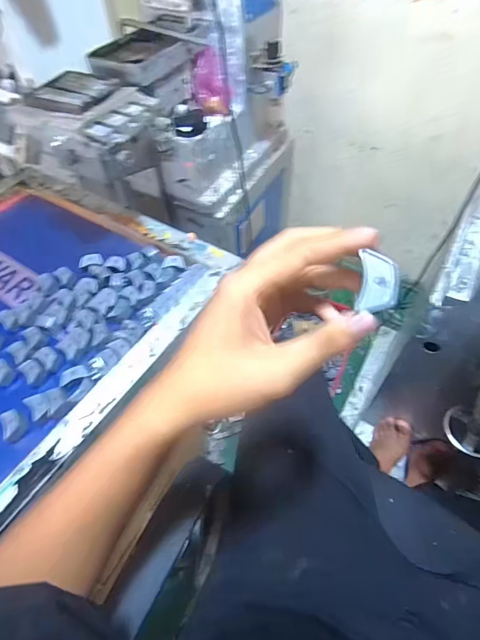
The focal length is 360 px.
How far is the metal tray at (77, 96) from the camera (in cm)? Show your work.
Opposite edges: (23, 101), (120, 86)
True size ~ 13.6 cm
Apparent size = sqrt((120 - 23)**2 + (101 - 86)**2) = 98 px
Depth = focal length * true size / apparent size = 360 * 13.6 / 98 = 50.0 cm
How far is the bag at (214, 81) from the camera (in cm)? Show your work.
Opposite edges: (207, 47), (223, 115)
True size ~ 12.8 cm
Apparent size = sqrt((223 - 207)**2 + (115 - 47)**2) = 70 px
Depth = focal length * true size / apparent size = 360 * 12.8 / 70 = 65.8 cm
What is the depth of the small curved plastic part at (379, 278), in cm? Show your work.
Opposite edges: (374, 250), (374, 315)
True size ~ 3.8 cm
Apparent size = 315 - 250 = 65 px
Depth = focal length * true size / apparent size = 360 * 3.8 / 65 = 21.0 cm
